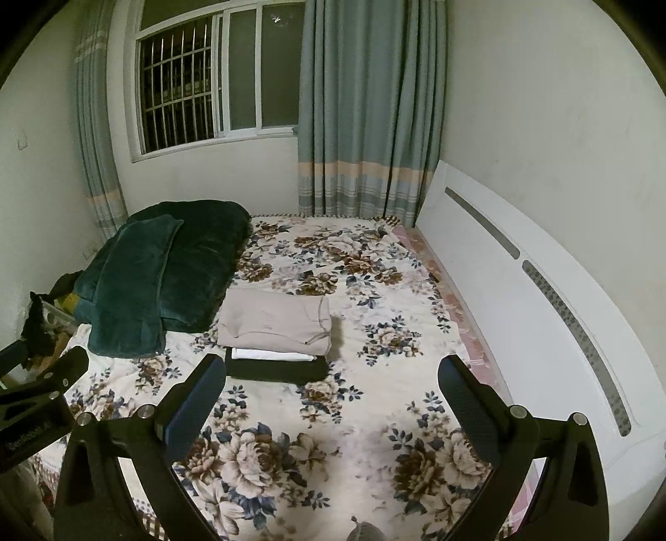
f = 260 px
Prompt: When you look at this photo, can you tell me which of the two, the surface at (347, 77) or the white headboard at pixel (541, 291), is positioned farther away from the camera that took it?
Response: surface at (347, 77)

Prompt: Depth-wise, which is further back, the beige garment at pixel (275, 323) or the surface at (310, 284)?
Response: surface at (310, 284)

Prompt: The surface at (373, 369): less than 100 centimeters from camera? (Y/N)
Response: Y.

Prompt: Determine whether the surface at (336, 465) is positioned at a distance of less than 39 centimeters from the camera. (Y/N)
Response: N.

